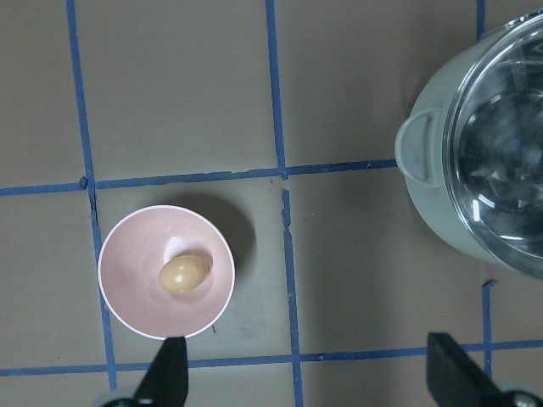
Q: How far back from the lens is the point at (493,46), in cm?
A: Estimated at 33.5 centimeters.
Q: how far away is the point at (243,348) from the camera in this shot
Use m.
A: The depth is 0.503 meters.
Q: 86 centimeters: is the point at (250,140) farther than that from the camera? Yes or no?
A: No.
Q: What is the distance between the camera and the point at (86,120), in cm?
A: The depth is 48.3 centimeters.
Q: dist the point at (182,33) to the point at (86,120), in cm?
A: Around 15.8 centimeters.
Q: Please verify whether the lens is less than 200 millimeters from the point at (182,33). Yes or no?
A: No.
